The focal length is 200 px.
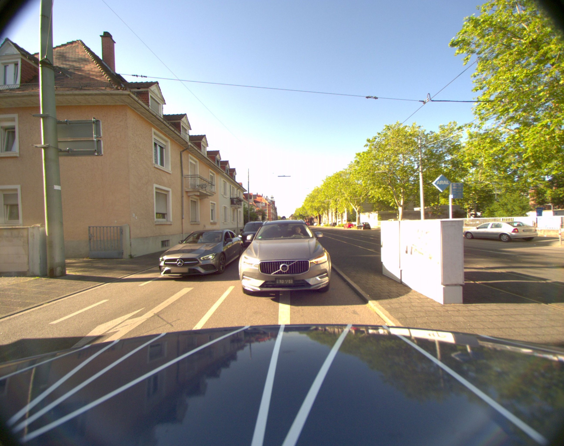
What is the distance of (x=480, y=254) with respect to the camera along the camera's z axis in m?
8.44

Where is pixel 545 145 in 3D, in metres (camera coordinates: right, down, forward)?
(15.35, -4.67, 11.59)

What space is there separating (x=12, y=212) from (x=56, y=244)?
7627 mm

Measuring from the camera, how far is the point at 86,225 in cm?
923

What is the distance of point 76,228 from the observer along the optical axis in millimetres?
9235

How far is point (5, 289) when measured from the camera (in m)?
5.17

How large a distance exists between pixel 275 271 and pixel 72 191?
11.3m

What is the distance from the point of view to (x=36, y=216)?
9.26m

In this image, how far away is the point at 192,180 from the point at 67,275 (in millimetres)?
10898

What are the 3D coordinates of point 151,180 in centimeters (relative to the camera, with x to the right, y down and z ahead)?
(-724, -247, 1095)

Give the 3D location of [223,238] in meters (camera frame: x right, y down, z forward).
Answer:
(-2.32, 0.50, 7.75)

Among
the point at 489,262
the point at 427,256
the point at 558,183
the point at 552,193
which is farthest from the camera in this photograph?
the point at 558,183

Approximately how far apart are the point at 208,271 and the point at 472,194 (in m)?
55.9

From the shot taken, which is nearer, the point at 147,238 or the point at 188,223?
the point at 147,238

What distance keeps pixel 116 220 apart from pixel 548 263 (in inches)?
664

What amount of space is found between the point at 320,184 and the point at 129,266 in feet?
238

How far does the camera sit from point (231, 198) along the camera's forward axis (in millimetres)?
26931

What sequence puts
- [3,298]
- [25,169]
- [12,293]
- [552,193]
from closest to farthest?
[3,298]
[12,293]
[25,169]
[552,193]

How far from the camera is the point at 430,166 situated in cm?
2631

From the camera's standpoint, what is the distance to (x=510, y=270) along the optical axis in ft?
18.9

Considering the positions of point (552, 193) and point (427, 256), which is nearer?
point (427, 256)

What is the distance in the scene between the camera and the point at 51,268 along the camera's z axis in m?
5.80

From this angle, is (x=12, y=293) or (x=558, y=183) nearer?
(x=12, y=293)
